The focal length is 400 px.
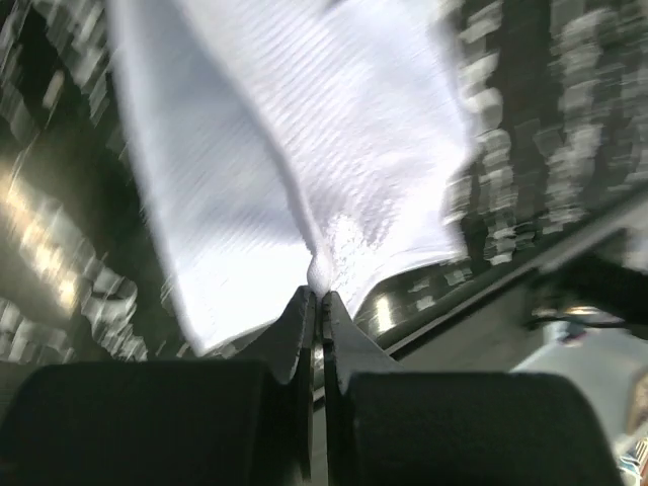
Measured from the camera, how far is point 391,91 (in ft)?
0.965

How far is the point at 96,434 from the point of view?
0.030 meters

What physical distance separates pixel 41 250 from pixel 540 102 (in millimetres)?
430

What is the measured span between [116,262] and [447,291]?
29.8cm

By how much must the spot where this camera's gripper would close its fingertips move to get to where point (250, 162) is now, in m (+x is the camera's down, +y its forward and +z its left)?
(-0.075, 0.113, 0.048)

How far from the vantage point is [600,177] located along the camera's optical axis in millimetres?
475

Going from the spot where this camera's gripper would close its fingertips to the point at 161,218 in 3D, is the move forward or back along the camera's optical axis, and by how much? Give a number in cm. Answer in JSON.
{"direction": "forward", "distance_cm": 9.7}

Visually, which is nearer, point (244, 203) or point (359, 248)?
point (244, 203)

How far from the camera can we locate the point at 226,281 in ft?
0.919

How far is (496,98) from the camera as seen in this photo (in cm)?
35.3

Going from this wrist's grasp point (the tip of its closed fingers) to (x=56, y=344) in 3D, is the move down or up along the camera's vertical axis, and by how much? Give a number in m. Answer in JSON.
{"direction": "down", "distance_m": 0.041}

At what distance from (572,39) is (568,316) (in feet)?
1.053

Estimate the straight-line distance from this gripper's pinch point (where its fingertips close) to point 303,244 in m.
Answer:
0.154

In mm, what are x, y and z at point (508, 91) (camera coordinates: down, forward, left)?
(-142, 358, -168)

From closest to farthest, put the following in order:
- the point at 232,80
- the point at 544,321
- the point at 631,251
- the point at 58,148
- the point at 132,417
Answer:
the point at 132,417 → the point at 58,148 → the point at 232,80 → the point at 544,321 → the point at 631,251

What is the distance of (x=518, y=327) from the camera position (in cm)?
47.9

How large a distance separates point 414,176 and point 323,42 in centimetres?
12.8

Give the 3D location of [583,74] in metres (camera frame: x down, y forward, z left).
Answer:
(-0.178, 0.402, -0.266)

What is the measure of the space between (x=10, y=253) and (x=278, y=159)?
164 millimetres

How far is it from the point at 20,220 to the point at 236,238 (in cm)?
12.1

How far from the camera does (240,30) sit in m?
0.236

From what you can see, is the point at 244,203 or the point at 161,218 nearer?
the point at 161,218

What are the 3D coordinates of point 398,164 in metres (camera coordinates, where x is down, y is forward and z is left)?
(-0.066, 0.316, -0.058)

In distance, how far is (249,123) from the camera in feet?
0.832

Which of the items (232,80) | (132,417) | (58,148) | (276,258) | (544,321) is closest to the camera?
(132,417)

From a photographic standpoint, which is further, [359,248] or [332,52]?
[359,248]

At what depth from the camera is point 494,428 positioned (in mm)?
31
